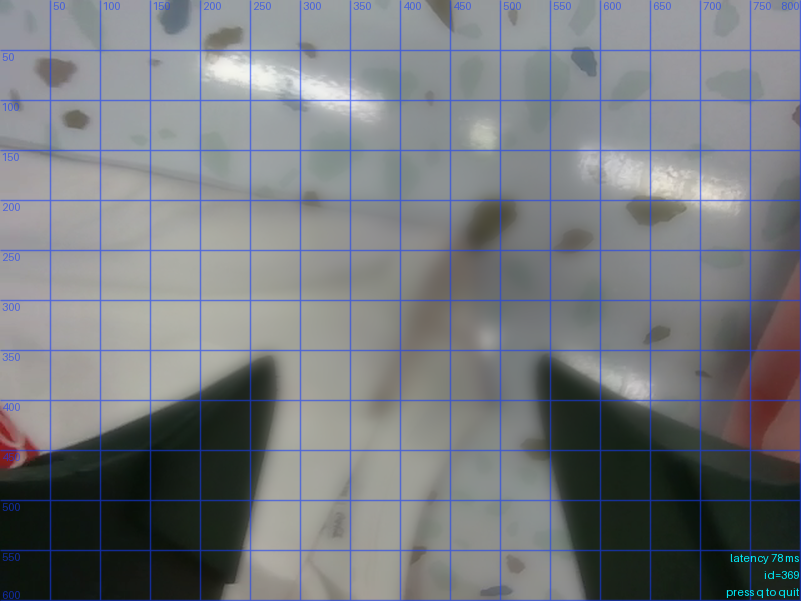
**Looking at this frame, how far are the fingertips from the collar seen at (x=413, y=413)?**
7.8 cm

